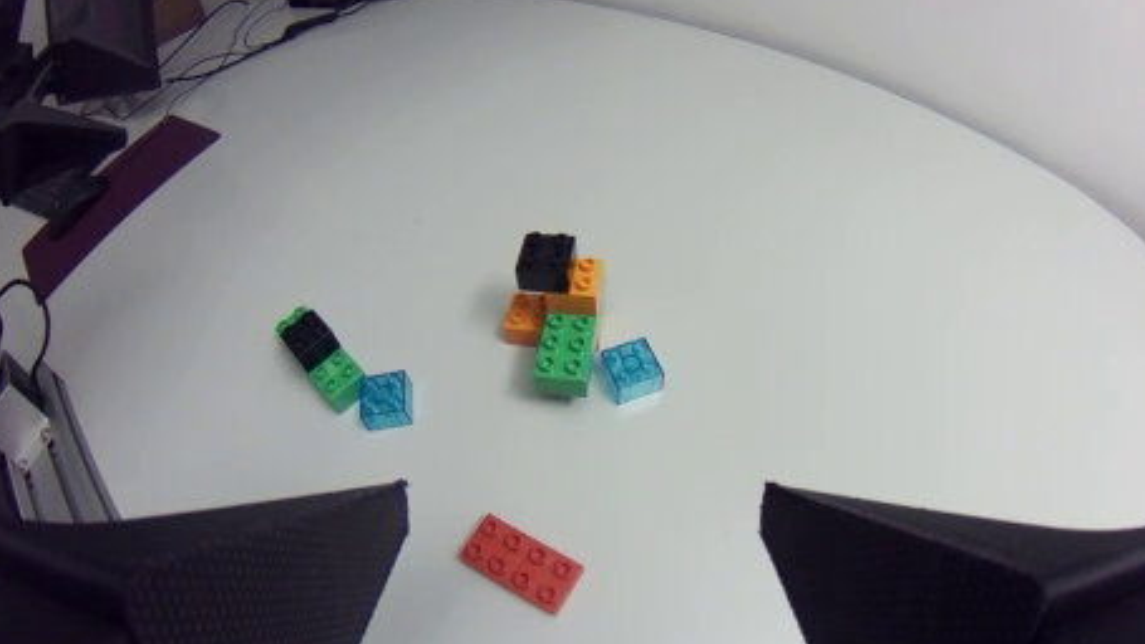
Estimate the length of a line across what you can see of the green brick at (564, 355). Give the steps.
True size: about 5.2 cm
Opposite edges: (558, 396), (572, 314)
Apparent size = sqrt((572 - 558)^2 + (396 - 314)^2) = 83 px
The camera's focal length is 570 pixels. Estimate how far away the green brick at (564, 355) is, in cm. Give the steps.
Depth = focal length * true size / apparent size = 570 * 5.2 / 83 = 35.7 cm
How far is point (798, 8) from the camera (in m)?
0.616
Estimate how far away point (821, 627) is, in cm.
8.0
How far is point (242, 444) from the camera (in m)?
0.352
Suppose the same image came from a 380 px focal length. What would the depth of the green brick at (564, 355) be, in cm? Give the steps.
Depth = focal length * true size / apparent size = 380 * 5.2 / 83 = 23.8 cm
